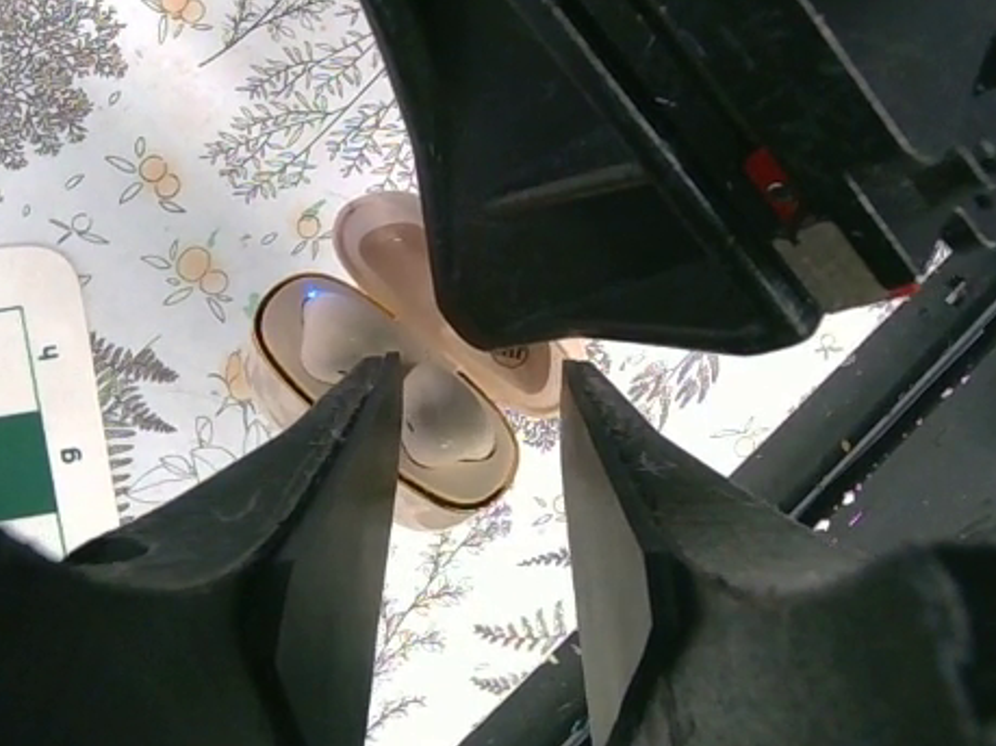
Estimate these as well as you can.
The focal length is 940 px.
Prompt: How far apart are the fingertips and the small pale earbud at (450, 423)? Give it in millimeters. Return JSON.
Response: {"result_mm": 15}

